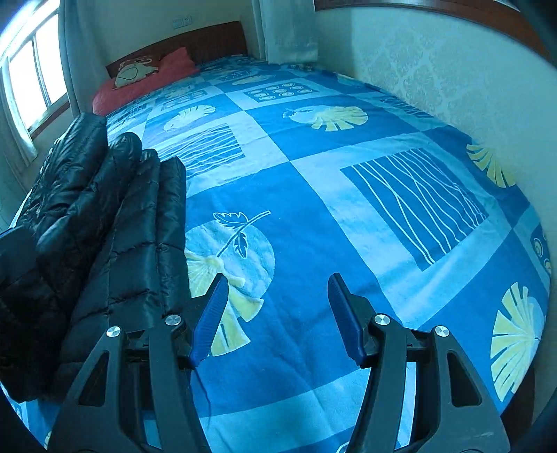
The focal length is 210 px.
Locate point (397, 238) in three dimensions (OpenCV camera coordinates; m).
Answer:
(0.107, 0.012, 0.172)

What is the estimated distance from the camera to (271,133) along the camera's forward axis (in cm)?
30.7

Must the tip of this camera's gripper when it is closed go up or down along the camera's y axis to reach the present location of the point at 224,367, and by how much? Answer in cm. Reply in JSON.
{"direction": "down", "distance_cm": 6.3}

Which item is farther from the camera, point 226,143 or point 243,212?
point 226,143

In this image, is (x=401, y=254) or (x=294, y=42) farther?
(x=294, y=42)

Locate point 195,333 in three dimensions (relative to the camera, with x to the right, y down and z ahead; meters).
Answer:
(-0.032, 0.041, 0.070)

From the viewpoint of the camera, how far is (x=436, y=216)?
0.592ft

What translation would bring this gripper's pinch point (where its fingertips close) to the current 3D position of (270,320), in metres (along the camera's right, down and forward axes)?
(-0.007, 0.032, 0.015)

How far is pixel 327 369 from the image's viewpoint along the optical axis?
11.6cm

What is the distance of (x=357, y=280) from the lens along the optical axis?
0.155 meters

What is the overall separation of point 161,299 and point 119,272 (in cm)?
3.9

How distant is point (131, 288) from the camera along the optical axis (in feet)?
0.359

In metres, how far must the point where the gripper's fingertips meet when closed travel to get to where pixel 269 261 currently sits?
0.047

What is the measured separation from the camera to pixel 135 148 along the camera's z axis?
189 mm

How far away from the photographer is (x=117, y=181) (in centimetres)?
16.2

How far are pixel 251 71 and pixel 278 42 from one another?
11.05 inches

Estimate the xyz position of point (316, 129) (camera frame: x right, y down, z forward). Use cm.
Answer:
(5.8, -14.5, 30.0)

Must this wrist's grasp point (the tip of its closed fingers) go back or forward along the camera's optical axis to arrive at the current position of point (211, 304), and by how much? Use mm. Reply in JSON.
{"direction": "back", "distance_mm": 37}

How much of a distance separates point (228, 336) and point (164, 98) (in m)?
0.911

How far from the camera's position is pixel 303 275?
16.4 cm

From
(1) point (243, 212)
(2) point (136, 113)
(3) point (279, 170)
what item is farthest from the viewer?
(2) point (136, 113)

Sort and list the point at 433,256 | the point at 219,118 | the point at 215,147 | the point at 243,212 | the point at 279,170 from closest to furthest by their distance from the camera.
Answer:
the point at 433,256
the point at 243,212
the point at 279,170
the point at 215,147
the point at 219,118

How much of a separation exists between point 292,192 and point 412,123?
28.7cm

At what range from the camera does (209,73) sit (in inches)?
37.27

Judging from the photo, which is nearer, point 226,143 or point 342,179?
point 342,179

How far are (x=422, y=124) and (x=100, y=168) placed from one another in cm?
47.9

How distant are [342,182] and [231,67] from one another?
1219mm
